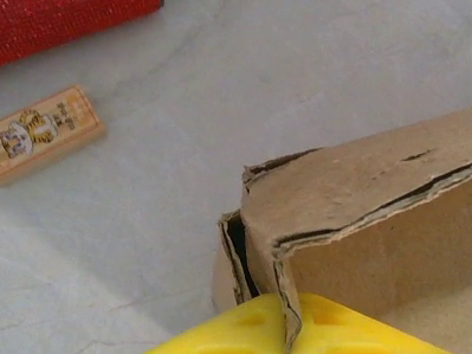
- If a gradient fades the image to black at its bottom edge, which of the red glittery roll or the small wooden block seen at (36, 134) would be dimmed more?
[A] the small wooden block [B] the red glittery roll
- A
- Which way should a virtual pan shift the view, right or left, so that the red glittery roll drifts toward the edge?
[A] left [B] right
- B
